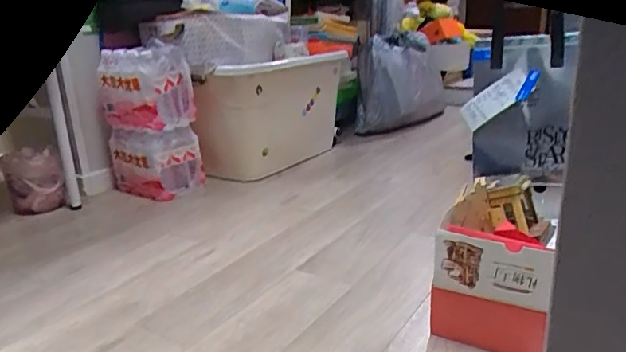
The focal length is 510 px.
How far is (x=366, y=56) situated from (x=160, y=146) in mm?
1166

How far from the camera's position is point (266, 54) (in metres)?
1.78

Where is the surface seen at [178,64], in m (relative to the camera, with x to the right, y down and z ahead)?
(-0.426, -0.353, 1.596)

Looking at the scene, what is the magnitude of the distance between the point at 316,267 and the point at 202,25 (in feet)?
2.99

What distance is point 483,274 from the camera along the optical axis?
2.560ft

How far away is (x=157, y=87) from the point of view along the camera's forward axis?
1.50 m

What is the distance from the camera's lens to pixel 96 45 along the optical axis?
1612 mm

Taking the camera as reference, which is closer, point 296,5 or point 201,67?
point 201,67

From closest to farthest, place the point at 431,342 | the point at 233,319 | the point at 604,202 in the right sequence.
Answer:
the point at 604,202 < the point at 431,342 < the point at 233,319

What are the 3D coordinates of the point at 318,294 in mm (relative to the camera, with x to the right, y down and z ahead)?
(10, 237, 1015)

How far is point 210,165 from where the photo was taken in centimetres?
175.2

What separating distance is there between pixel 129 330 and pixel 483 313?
0.63 metres

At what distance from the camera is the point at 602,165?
0.16 meters

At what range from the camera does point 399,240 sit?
124.8 cm

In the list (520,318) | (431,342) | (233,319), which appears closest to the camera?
(520,318)

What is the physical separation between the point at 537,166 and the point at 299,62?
3.132ft

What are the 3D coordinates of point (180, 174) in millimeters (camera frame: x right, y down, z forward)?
(-433, -7, 1653)

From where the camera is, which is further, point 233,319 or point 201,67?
point 201,67

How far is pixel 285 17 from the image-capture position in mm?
1916

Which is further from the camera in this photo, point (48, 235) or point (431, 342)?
point (48, 235)

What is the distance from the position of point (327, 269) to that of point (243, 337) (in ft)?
0.83

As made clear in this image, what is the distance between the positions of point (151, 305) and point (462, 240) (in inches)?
25.09

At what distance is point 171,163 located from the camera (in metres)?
1.60
